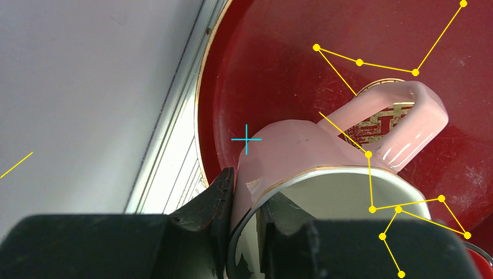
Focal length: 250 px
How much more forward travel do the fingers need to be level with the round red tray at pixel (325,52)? approximately 9 centimeters
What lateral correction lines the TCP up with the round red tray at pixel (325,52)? right: 6 centimeters
